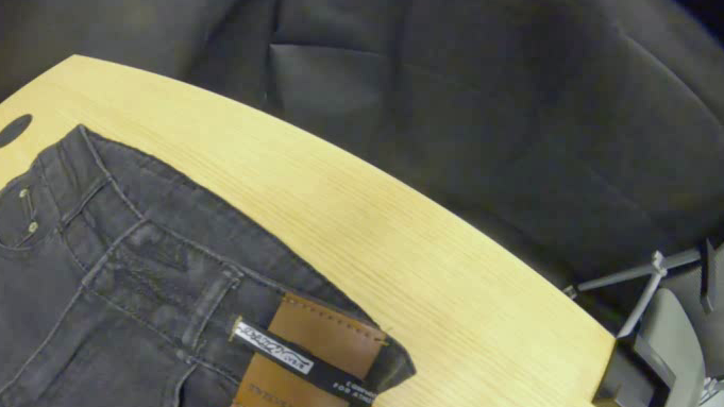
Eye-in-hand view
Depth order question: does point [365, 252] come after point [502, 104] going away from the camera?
No.
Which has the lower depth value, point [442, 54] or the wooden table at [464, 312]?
The wooden table at [464, 312].
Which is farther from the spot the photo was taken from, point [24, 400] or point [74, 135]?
Point [74, 135].
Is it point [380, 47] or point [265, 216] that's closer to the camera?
Point [265, 216].
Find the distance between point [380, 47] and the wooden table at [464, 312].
~70.9 cm.
